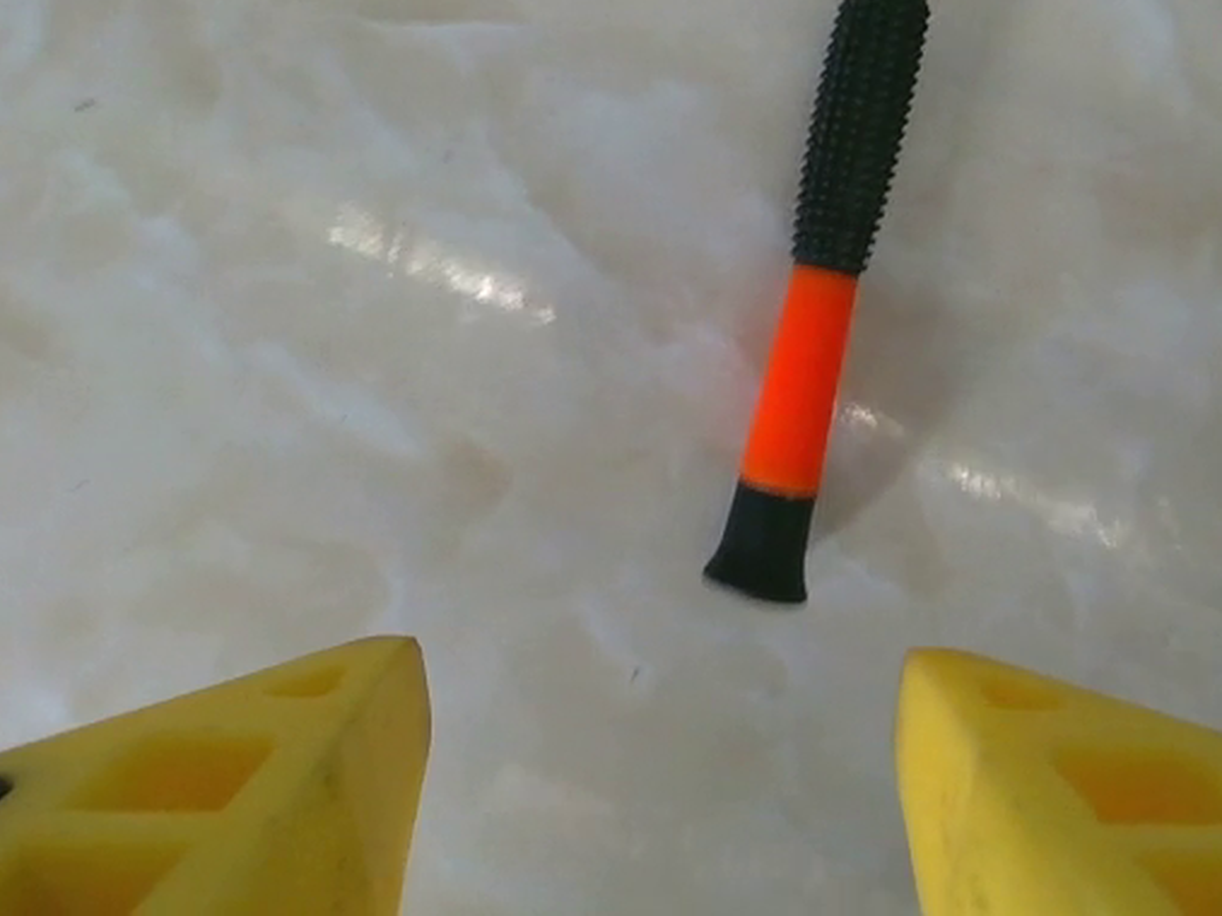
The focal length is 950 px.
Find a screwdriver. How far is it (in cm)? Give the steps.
Pixel: (873, 61)
Edge pixels: (803, 168), (888, 186)
Size in the image = √((888 - 803)² + (186 - 168)²) = 87 px
Physical size ≈ 1.2 cm
Depth = focal length · physical size / size in the image = 950 · 1.2 / 87 = 13.1 cm
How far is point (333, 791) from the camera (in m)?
0.07
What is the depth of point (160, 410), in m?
0.14
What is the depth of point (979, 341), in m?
0.15
